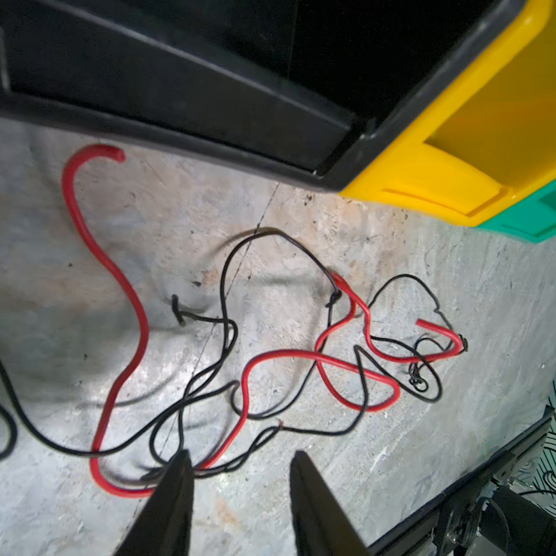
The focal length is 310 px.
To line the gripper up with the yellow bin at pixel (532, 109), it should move 14.9 cm to the right and 9.2 cm up.
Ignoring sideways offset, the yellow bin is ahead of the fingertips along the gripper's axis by 11.4 cm.
